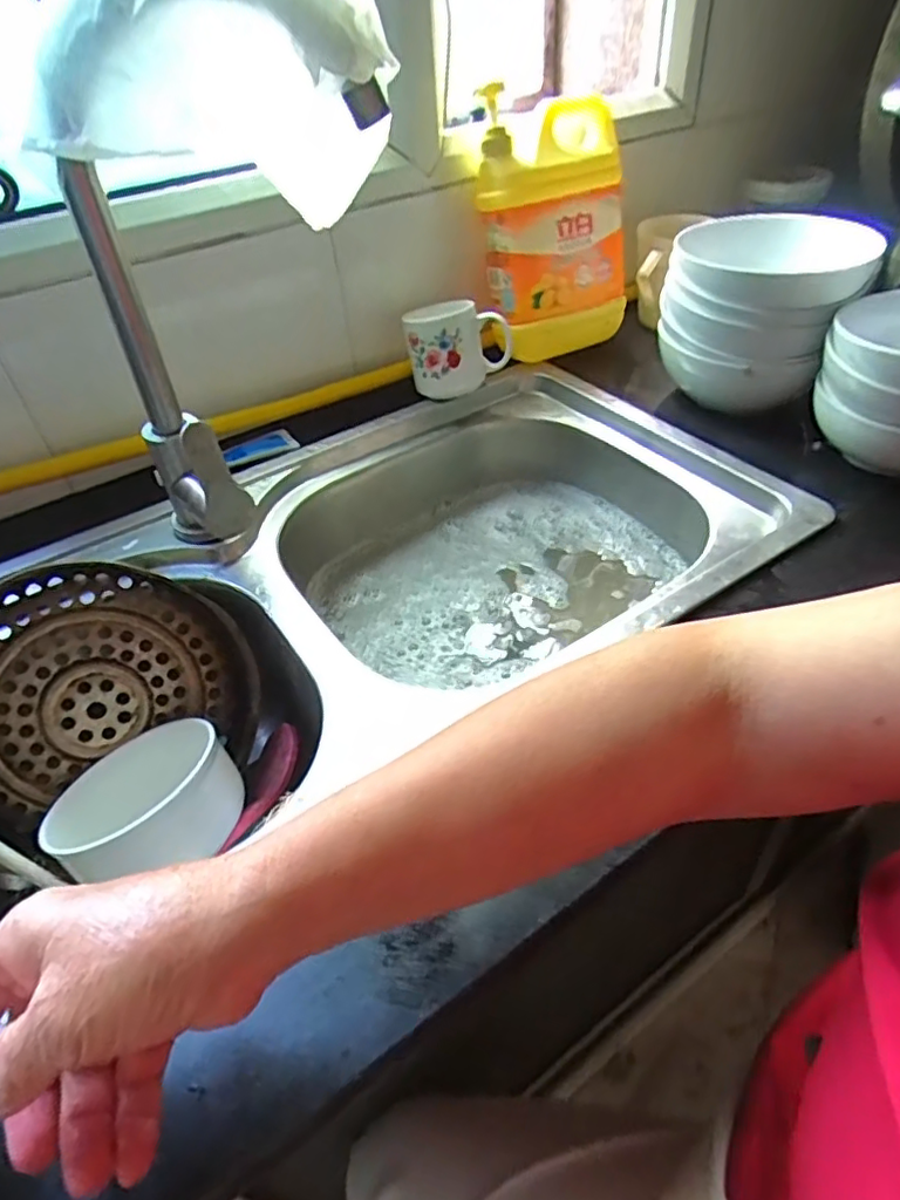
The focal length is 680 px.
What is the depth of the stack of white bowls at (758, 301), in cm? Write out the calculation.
Edge pixels: (664, 279), (877, 279)
Real span ~ 19.8 cm
Apparent span = 877 - 664 = 213 px
Distance = focal length * real span / apparent span = 680 * 19.8 / 213 = 63.2 cm
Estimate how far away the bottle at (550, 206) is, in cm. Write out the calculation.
Edge pixels: (551, 99), (560, 356)
Real span ~ 26.7 cm
Apparent span = sqrt((560 - 551)**2 + (356 - 99)**2) = 257 px
Distance = focal length * real span / apparent span = 680 * 26.7 / 257 = 70.6 cm
